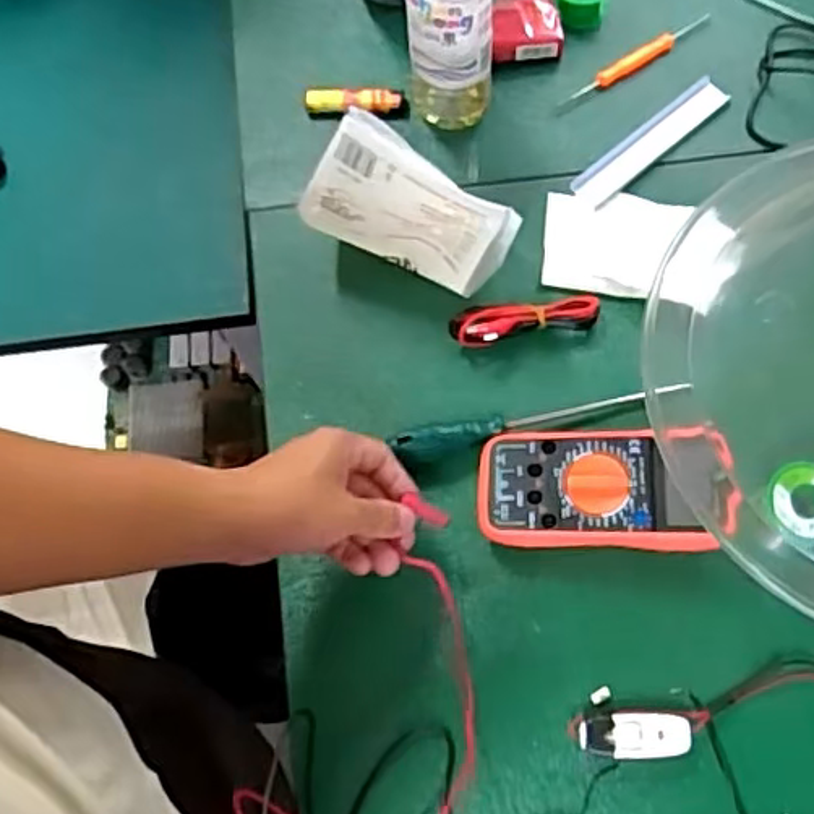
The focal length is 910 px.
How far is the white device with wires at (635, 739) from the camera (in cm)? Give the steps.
Opposite edges: (576, 736), (693, 736)
Real size across the line of sight ≈ 7.6 cm
Size in pixels = 693 − 576 = 117 px
Distance = focal length × real size ÷ size in pixels = 910 × 7.6 ÷ 117 = 59.1 cm
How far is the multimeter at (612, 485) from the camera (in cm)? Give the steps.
Opposite edges: (482, 536), (713, 536)
Real size across the line of sight ≈ 16.0 cm
Size in pixels = 713 − 482 = 231 px
Distance = focal length × real size ÷ size in pixels = 910 × 16.0 ÷ 231 = 63.0 cm
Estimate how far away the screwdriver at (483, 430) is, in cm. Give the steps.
Opposite edges: (402, 460), (689, 383)
Real size across the line of sight ≈ 21.5 cm
Size in pixels = √((689 − 402)² + (460 − 383)²) = 297 px
Distance = focal length × real size ÷ size in pixels = 910 × 21.5 ÷ 297 = 65.9 cm
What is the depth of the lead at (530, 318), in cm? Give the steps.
Opposite edges: (449, 332), (600, 307)
Real size across the line of sight ≈ 11.5 cm
Size in pixels = √((600 − 449)² + (332 − 307)²) = 153 px
Distance = focal length × real size ÷ size in pixels = 910 × 11.5 ÷ 153 = 68.4 cm
